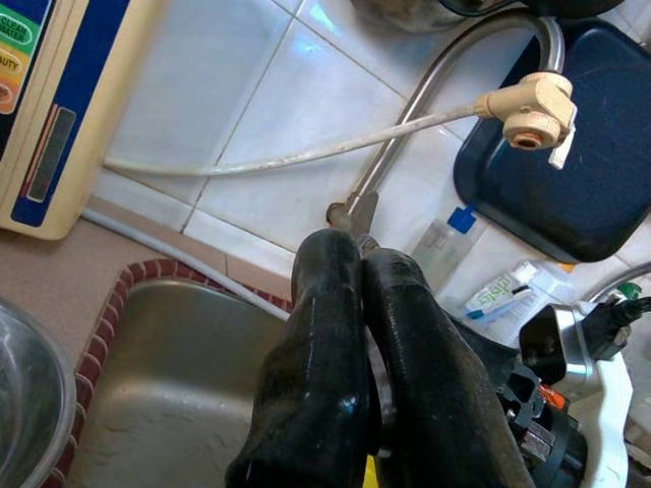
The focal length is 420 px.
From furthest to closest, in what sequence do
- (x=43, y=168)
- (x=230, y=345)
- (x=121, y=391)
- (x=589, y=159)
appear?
(x=589, y=159) > (x=230, y=345) > (x=121, y=391) > (x=43, y=168)

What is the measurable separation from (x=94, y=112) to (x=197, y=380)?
31.9cm

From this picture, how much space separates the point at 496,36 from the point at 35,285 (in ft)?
1.796

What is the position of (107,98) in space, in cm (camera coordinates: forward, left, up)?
(26.9, 14.6, 9.5)

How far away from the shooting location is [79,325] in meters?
0.278

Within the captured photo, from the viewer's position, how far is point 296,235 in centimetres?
53.6

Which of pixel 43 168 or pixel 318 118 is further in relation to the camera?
pixel 318 118

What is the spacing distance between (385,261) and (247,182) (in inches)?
16.65

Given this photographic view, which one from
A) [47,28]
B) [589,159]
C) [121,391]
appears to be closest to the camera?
[47,28]

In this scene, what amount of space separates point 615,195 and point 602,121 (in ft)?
0.347

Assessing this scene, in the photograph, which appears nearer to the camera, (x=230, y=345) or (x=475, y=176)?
(x=230, y=345)

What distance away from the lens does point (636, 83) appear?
0.508 m

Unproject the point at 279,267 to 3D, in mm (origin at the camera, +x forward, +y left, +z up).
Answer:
(547, 66, -34)

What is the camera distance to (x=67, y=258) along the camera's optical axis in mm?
330

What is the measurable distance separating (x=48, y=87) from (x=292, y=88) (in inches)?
10.26

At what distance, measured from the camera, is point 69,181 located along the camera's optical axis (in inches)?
11.20

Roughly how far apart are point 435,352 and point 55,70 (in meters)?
0.293

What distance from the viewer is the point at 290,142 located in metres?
0.486

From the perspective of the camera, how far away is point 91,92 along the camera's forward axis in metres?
0.263

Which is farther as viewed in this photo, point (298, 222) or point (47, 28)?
point (298, 222)

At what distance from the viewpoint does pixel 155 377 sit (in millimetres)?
443

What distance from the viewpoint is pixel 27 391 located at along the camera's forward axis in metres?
0.189

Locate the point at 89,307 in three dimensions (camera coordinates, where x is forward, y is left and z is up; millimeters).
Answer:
(298, 175, -48)
